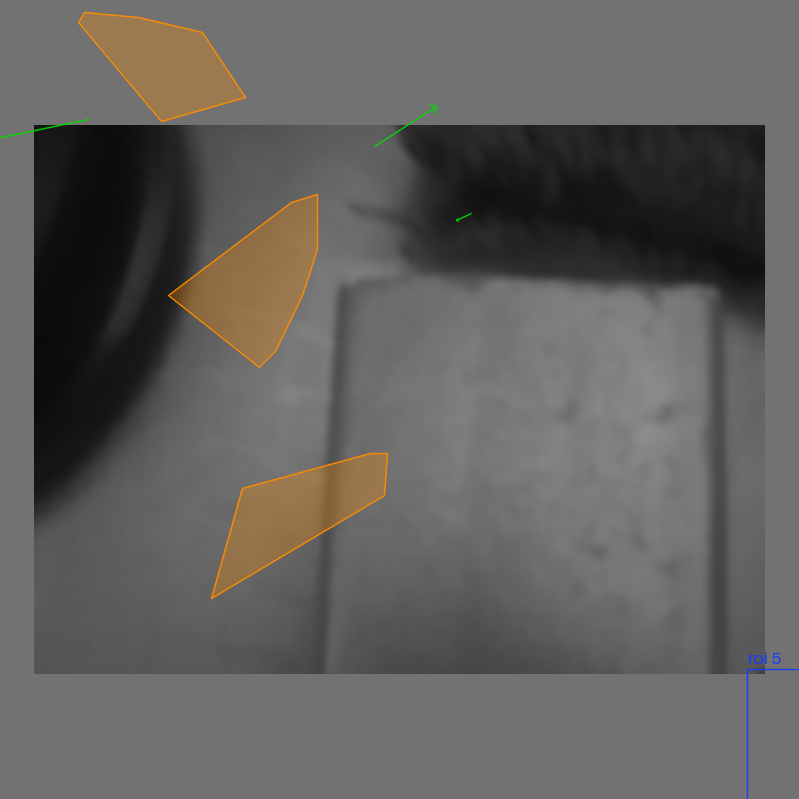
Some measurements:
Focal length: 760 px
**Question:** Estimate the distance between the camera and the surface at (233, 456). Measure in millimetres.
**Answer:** 109

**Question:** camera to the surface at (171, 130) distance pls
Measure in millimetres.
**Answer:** 119

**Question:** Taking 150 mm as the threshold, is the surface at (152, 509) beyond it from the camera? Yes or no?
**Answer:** no

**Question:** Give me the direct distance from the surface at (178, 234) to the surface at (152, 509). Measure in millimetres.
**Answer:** 39

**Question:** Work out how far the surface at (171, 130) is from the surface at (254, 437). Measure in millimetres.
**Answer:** 47

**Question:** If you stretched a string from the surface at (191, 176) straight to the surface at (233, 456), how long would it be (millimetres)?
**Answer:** 41

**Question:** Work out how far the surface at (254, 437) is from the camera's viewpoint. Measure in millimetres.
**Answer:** 109

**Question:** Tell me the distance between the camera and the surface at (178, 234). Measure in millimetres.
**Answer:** 116

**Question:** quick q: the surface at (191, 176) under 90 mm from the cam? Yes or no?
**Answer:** no

